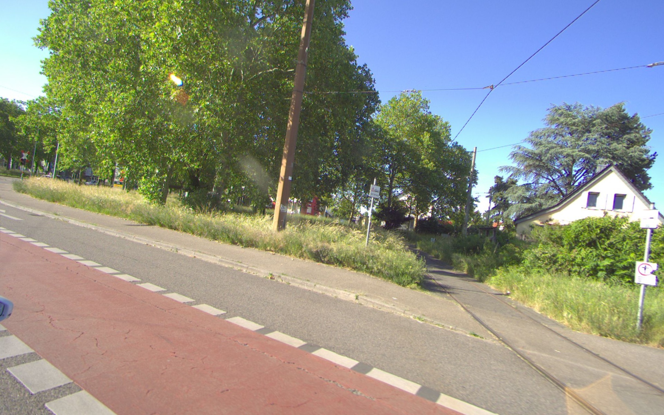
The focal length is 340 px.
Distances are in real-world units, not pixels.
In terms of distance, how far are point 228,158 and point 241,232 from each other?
16.3ft

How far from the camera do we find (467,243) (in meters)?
17.7

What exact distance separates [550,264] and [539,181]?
1393 inches

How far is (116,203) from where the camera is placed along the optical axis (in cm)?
1706

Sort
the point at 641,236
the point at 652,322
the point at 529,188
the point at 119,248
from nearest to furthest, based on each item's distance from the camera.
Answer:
1. the point at 652,322
2. the point at 119,248
3. the point at 641,236
4. the point at 529,188

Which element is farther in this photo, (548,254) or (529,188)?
(529,188)

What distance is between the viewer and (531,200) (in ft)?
128

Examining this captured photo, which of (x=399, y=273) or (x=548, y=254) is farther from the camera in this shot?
(x=548, y=254)

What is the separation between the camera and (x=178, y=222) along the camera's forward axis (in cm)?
1319

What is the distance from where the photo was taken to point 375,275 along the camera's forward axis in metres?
9.13

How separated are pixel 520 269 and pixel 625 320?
483 centimetres

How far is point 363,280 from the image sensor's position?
8333 mm

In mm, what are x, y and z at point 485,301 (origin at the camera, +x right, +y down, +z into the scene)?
(3872, 2081, 8691)

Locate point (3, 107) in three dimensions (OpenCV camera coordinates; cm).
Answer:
(-7281, -2314, 7526)

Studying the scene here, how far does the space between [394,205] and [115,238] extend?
37170 millimetres

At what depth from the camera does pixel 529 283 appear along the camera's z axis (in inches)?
375

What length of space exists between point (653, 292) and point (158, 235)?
1442cm

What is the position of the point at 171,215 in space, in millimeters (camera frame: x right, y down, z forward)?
(-6682, -51, 14089)

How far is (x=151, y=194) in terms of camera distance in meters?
25.5

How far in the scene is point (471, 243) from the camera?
57.0 ft

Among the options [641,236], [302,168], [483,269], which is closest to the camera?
[641,236]

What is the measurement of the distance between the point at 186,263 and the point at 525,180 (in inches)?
1781

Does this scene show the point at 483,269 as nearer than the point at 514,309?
No
